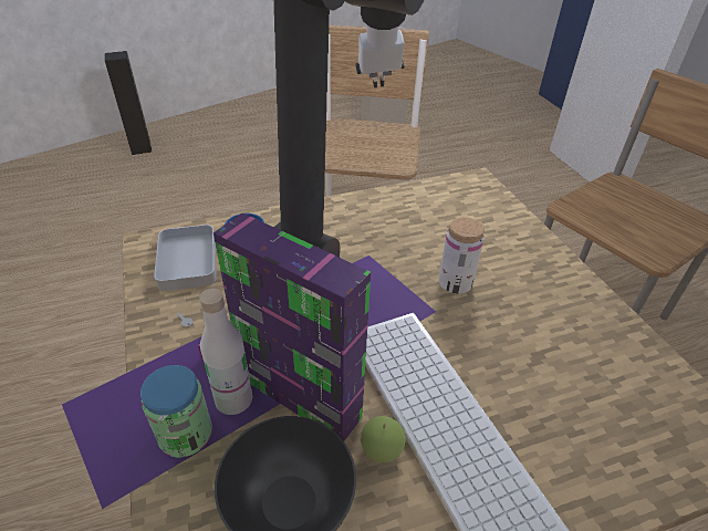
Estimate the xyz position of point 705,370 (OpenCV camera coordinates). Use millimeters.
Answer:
(1245, 371, 1896)

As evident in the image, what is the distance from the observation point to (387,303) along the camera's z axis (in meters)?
1.00

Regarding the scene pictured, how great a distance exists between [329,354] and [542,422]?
0.38 m

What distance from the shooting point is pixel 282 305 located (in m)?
0.66

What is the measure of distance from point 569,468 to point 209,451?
20.58 inches

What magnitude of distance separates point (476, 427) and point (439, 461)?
0.08m

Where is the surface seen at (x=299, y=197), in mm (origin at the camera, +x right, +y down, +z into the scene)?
(-88, -109, 839)

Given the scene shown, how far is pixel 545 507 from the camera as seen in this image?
27.68 inches

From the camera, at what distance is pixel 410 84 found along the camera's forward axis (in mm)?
2154

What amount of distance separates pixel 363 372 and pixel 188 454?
0.28 m

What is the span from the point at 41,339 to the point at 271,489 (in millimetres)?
1597

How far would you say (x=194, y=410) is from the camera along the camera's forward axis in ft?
2.32

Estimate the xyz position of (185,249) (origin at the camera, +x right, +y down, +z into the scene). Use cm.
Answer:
(-36.0, -3.4, 110.6)

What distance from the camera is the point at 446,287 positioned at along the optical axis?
1.02m

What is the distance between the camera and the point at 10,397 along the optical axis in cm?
172.9

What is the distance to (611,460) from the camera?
77.5 centimetres

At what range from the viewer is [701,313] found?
210.6 cm

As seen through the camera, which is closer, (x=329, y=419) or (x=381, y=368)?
(x=329, y=419)

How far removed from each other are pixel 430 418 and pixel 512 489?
0.483 ft
